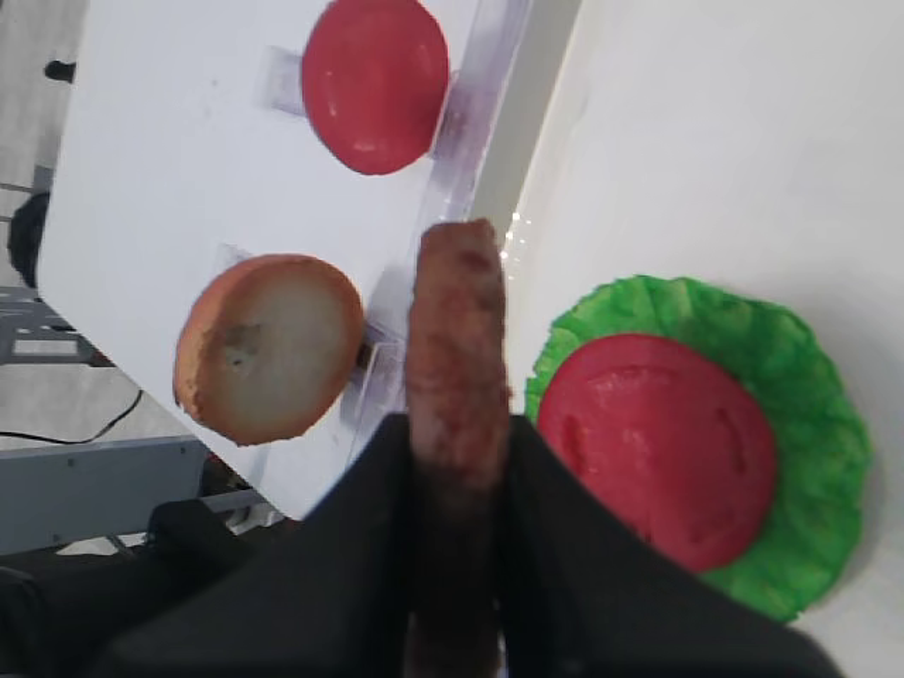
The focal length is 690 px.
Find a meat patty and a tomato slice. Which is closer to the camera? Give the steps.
Meat patty: pixel (456, 382), depth ≈ 10.1 cm
Tomato slice: pixel (660, 434), depth ≈ 23.0 cm
Compare the depths: 10.1 < 23.0
Closer to the camera: meat patty
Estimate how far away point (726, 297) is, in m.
0.232
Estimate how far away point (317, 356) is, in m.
0.335
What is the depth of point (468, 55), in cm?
32.8
